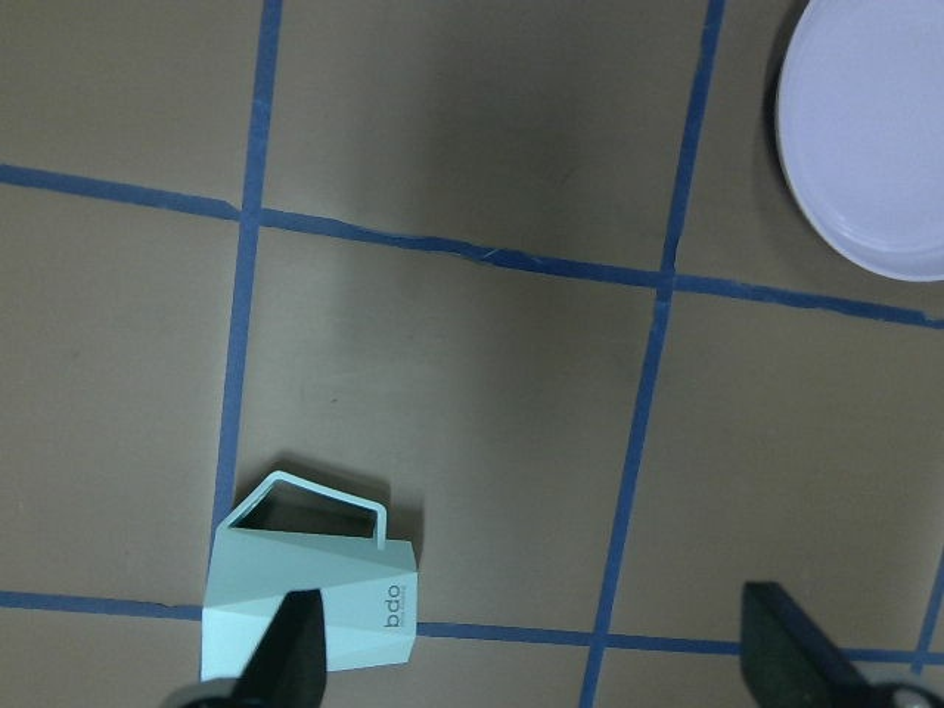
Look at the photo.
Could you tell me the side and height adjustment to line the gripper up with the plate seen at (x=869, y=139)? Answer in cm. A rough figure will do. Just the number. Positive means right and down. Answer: [22, -16]
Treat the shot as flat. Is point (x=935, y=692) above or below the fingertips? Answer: below
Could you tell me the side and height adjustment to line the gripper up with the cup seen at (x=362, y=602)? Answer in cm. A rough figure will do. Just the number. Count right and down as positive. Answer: [-7, 9]
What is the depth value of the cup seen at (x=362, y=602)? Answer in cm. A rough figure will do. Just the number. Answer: 36
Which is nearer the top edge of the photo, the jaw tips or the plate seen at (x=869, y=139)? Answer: the plate seen at (x=869, y=139)
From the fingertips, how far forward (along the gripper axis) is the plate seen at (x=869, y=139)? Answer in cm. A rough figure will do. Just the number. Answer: 27
